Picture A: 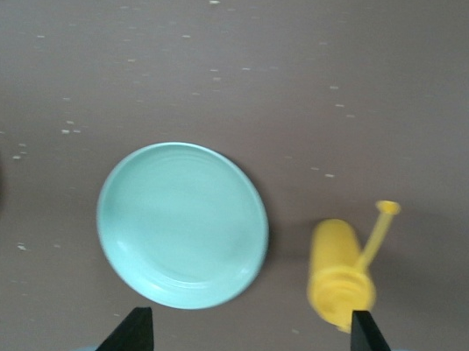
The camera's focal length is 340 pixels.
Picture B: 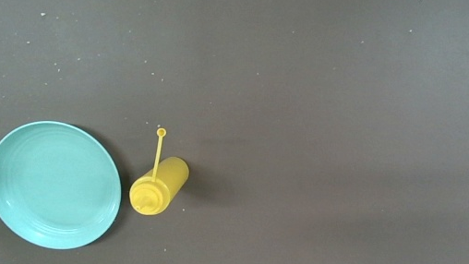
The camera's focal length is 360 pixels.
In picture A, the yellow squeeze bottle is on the right.
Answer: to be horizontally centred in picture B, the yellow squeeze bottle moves right.
